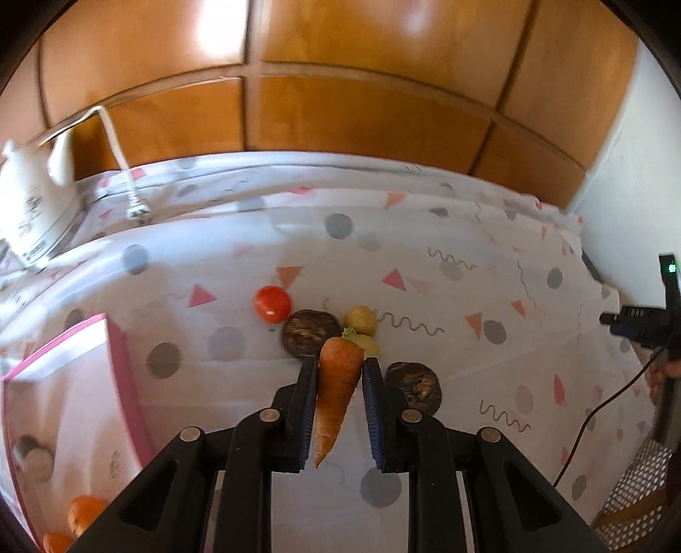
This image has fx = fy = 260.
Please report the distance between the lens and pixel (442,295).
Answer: around 25.7 centimeters
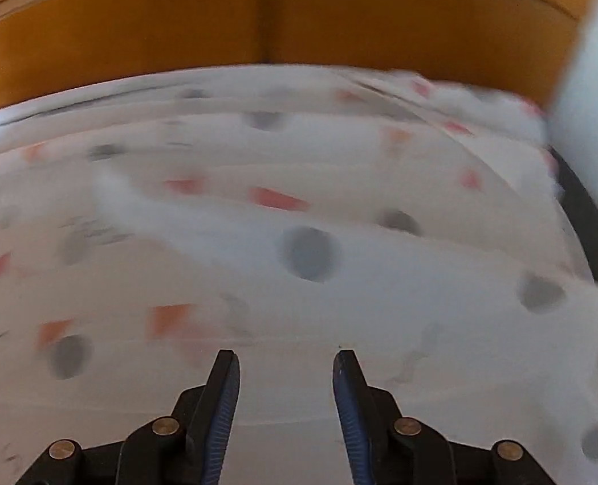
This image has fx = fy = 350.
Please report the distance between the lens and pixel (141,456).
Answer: around 5.9 centimeters
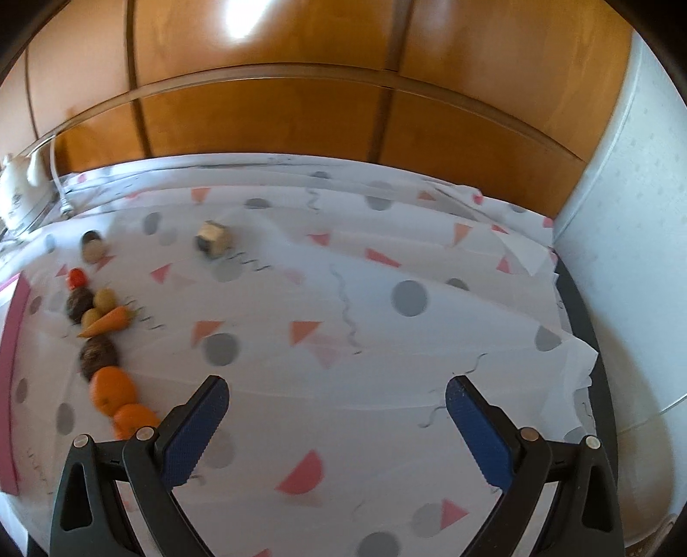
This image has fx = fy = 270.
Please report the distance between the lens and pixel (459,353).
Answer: around 20.7 centimeters
